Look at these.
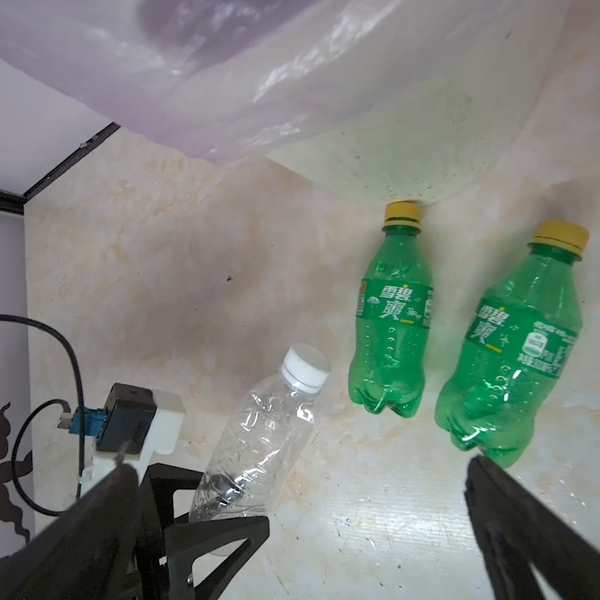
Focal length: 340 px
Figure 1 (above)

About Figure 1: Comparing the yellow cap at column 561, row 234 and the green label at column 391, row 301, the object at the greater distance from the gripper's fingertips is the yellow cap.
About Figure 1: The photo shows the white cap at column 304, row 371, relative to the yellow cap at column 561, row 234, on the left.
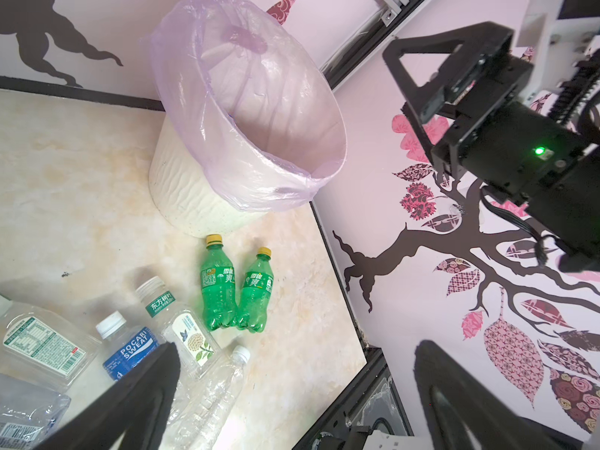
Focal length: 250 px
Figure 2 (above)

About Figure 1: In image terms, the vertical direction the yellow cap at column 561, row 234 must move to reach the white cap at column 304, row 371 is down.
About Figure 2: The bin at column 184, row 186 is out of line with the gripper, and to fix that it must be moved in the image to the right.
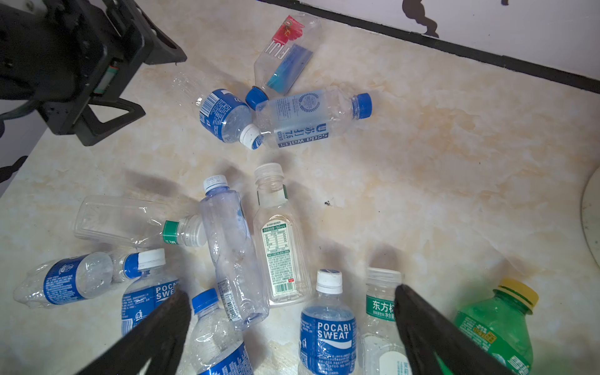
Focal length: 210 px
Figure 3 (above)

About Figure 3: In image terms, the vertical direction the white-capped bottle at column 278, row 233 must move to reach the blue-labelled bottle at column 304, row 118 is up.
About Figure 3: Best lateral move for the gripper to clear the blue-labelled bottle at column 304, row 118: left.
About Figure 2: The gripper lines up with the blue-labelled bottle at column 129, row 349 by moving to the left.
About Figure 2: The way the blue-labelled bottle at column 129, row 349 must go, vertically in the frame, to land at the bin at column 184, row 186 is up.
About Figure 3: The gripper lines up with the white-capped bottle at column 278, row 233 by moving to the left.
